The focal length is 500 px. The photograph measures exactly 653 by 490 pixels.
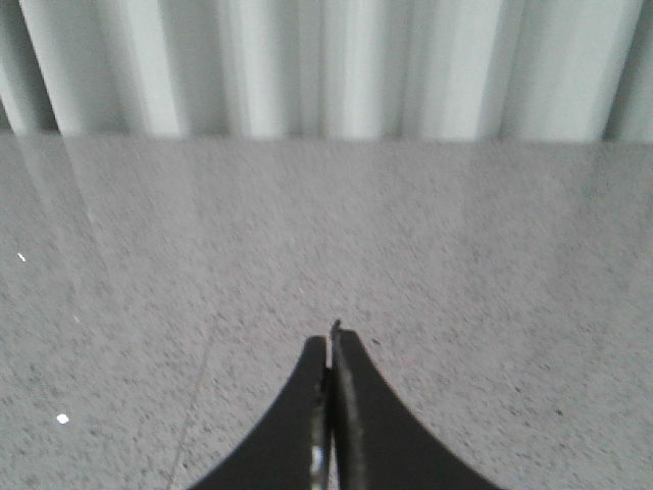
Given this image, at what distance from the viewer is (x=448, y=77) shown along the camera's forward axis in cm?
63.6

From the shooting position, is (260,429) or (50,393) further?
(50,393)

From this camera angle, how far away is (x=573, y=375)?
0.35 metres

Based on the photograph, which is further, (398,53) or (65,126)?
(65,126)

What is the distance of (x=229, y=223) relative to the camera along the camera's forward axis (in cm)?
50.4

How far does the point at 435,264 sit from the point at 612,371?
15.6cm

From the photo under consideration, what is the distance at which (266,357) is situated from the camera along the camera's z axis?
35.9 centimetres

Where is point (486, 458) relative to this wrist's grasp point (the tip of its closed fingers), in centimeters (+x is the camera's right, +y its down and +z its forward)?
(9.2, 10.0, 18.0)

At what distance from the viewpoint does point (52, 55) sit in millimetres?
624

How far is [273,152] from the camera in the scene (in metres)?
0.64

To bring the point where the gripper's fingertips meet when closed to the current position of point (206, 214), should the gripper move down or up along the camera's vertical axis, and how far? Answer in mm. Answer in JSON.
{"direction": "up", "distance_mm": 51}

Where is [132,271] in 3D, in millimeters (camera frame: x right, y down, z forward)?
(-167, 33, 441)

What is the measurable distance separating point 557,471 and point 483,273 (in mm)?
181

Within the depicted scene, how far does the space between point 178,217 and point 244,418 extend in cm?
25.5

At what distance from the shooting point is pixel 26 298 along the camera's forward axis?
1.352ft

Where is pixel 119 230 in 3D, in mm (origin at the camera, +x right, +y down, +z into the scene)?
(-199, -3, 494)

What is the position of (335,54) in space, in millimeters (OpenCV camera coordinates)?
(15, -219, 620)

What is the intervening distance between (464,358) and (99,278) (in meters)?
0.31

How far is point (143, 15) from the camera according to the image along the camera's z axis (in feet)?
1.94

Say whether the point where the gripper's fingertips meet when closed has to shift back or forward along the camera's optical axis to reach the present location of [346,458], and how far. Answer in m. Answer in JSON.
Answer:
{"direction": "back", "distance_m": 0.034}

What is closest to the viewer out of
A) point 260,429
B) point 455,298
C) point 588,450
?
point 260,429

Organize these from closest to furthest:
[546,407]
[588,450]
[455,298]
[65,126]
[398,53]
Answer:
[588,450] < [546,407] < [455,298] < [398,53] < [65,126]

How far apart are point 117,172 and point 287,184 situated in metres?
0.20

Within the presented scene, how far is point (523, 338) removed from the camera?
0.38m

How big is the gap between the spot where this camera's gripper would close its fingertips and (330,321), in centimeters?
27.6

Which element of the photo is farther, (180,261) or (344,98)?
(344,98)

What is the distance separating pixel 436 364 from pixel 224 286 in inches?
7.20
